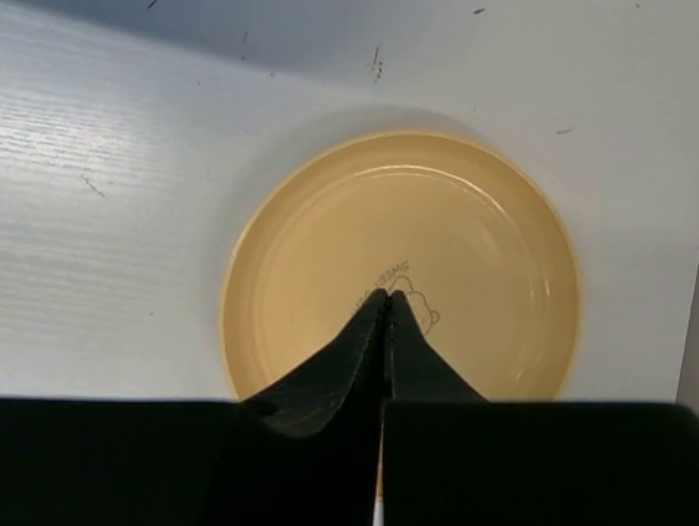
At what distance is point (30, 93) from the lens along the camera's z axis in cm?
28.9

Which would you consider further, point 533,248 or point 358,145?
point 533,248

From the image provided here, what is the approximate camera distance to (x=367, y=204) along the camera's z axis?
315mm

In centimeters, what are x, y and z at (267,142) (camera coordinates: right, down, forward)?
(-4.3, -6.4, 30.8)

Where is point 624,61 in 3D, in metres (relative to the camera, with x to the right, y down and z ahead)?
(0.168, -0.123, 0.331)

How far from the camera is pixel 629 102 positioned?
335 millimetres

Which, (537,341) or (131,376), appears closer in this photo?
(131,376)

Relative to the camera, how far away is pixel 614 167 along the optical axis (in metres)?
0.338

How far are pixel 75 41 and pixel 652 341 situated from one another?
0.371m

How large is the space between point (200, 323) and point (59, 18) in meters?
0.165

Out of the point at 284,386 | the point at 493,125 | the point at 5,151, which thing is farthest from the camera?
the point at 493,125

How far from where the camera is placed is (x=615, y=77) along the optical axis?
33.1cm

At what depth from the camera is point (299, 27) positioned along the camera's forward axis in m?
0.302

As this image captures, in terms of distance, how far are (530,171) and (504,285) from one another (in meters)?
0.069

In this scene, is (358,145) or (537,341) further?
(537,341)

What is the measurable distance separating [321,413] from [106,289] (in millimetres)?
259

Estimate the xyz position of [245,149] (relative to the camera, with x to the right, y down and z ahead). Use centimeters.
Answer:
(-5.4, -6.0, 30.7)

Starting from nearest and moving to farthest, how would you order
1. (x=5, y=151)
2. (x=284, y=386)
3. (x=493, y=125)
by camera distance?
(x=284, y=386) < (x=5, y=151) < (x=493, y=125)

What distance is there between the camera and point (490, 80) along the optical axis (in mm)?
320

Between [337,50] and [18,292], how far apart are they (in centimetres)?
20.1

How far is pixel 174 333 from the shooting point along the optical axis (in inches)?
12.35

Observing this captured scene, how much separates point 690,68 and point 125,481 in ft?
1.323

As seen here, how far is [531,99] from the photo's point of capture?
1.068ft
